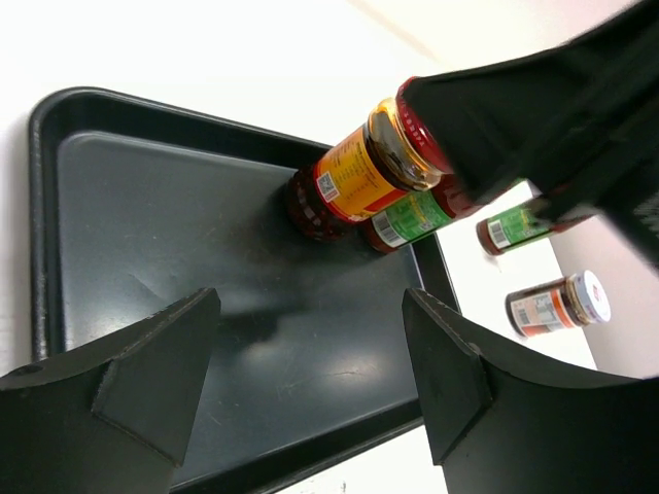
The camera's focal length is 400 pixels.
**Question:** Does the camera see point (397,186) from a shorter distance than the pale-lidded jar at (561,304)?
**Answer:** yes

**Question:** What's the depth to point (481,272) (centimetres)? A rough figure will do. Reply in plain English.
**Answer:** Point (481,272) is at a depth of 50 cm.

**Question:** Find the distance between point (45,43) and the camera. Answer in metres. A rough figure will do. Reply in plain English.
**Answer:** Point (45,43) appears at a camera distance of 0.25 m.

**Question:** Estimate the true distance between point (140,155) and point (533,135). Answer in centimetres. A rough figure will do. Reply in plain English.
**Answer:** The distance from point (140,155) to point (533,135) is 23 cm.

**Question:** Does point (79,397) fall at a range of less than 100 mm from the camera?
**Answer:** yes

